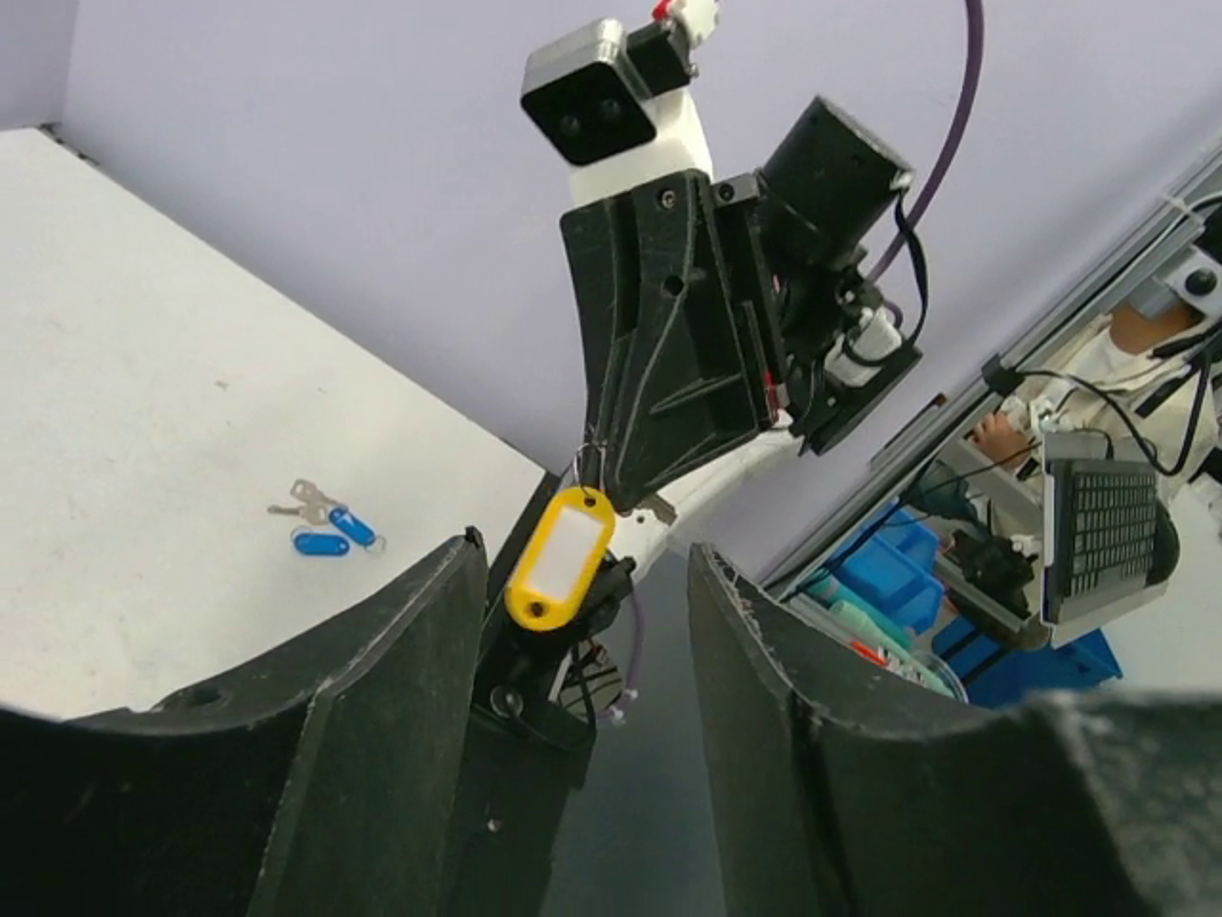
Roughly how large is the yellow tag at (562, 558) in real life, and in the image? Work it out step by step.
True span ≈ 4.7 cm
Edge pixels: (528, 627), (595, 492)
Span in pixels = √((595 - 528)² + (627 - 492)²) = 151 px
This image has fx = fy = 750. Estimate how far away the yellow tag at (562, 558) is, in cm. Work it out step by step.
Depth = focal length · true span / span in pixels = 750 · 4.7 / 151 = 23.3 cm
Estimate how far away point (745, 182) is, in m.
0.263
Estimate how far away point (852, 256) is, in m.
0.348
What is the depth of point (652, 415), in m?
0.247
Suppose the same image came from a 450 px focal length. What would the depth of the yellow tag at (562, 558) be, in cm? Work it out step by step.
Depth = focal length · true span / span in pixels = 450 · 4.7 / 151 = 14.0 cm
